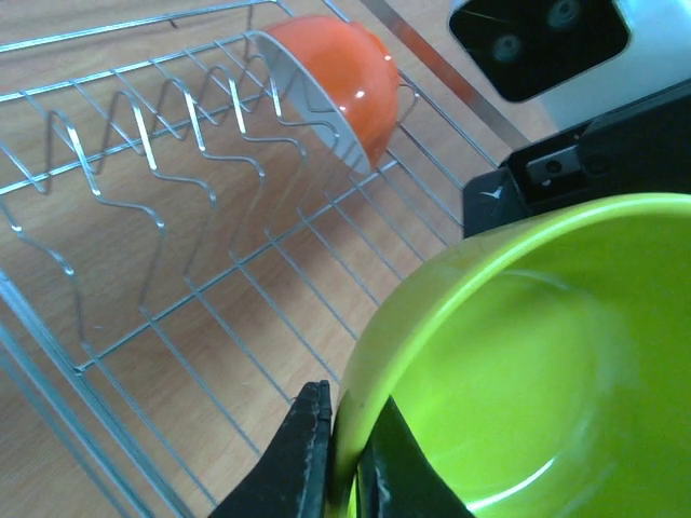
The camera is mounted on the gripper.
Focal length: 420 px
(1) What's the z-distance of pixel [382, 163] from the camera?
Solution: 39.3 cm
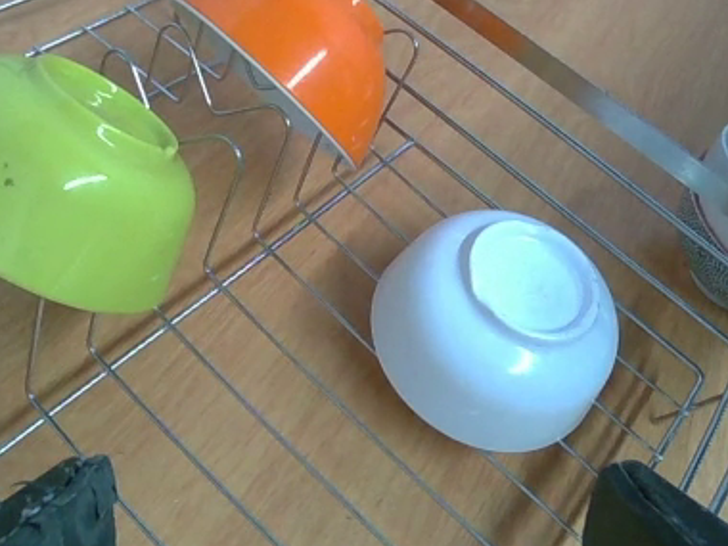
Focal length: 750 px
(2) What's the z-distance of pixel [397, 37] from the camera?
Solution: 50.3 cm
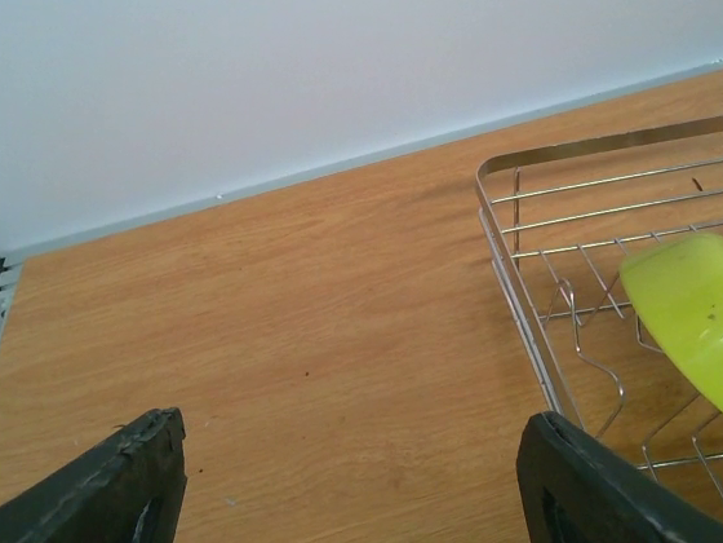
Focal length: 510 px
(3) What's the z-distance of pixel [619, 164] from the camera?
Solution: 49.2 cm
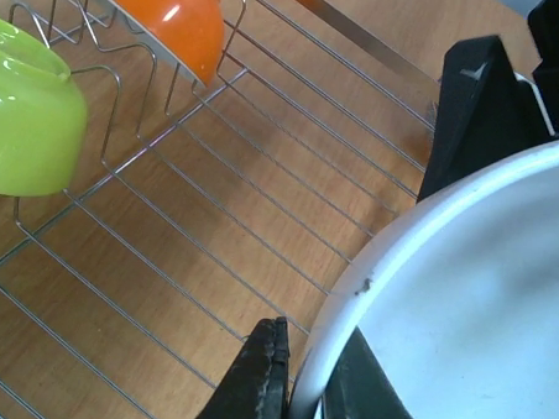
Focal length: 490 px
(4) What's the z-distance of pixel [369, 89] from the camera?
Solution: 46.7 cm
